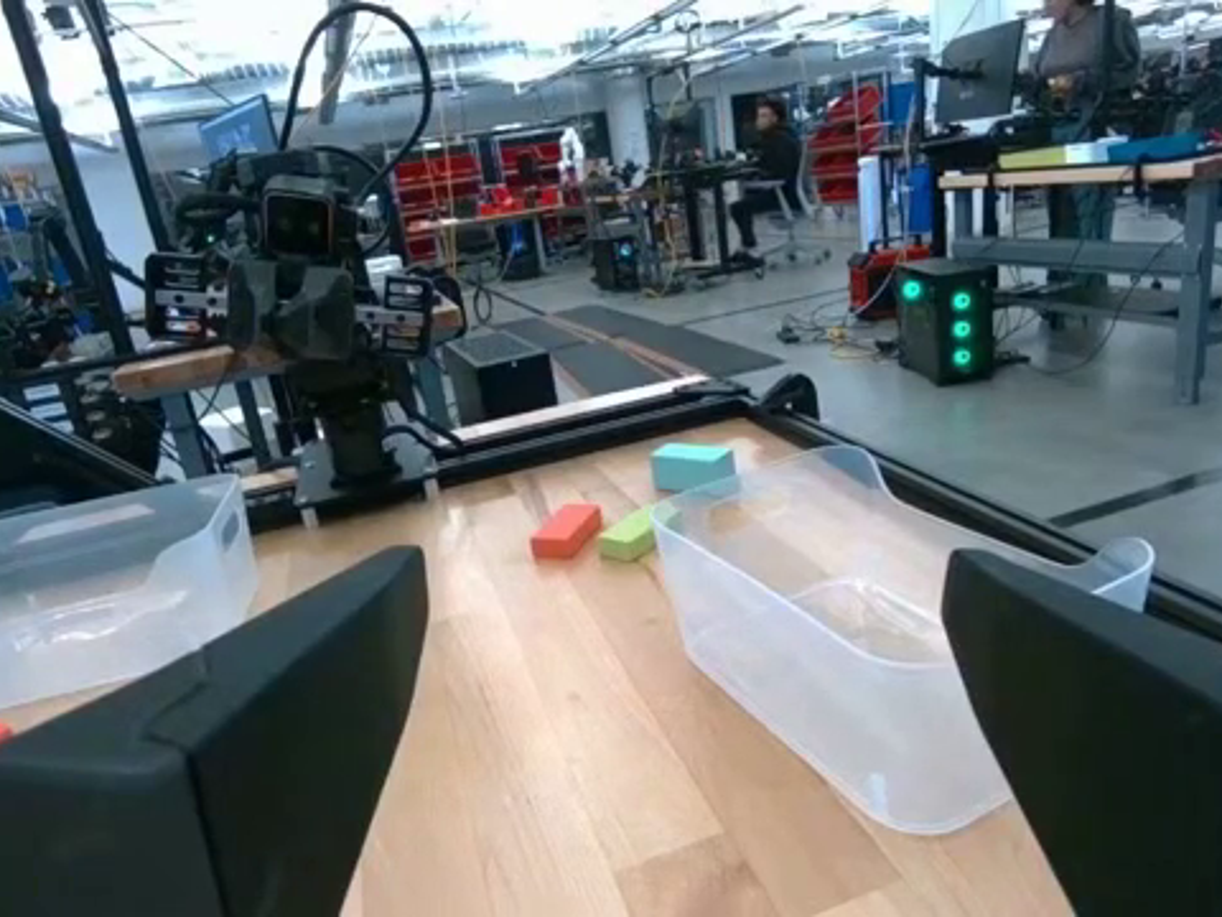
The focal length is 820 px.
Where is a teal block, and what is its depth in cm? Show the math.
Location: (673, 467)
Edges: (653, 467), (734, 467)
Apparent span = 734 − 653 = 81 px
Physical span ≈ 6.6 cm
Depth = focal length × physical span ÷ apparent span = 820 × 6.6 ÷ 81 = 66.8 cm
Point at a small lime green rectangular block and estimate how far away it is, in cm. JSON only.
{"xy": [630, 538], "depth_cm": 54.9}
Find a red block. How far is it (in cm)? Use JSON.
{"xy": [571, 526], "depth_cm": 57.8}
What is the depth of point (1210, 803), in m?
0.065
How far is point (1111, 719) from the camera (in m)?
0.075
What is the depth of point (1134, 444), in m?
2.657
